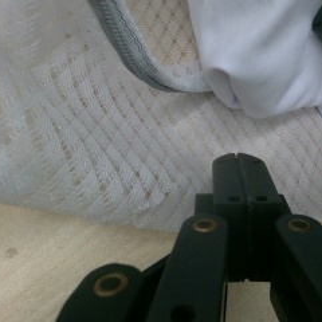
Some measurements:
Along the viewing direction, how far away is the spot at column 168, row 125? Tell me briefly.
From the viewpoint of this photo, the spot at column 168, row 125 is 10.9cm away.
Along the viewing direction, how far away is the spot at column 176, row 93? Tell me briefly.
From the viewpoint of this photo, the spot at column 176, row 93 is 11.1cm away.
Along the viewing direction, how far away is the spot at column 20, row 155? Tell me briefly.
From the viewpoint of this photo, the spot at column 20, row 155 is 9.8cm away.
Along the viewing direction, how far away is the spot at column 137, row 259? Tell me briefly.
From the viewpoint of this photo, the spot at column 137, row 259 is 10.2cm away.
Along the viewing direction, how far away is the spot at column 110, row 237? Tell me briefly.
From the viewpoint of this photo, the spot at column 110, row 237 is 10.4cm away.
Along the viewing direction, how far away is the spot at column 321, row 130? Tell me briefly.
From the viewpoint of this photo, the spot at column 321, row 130 is 11.3cm away.
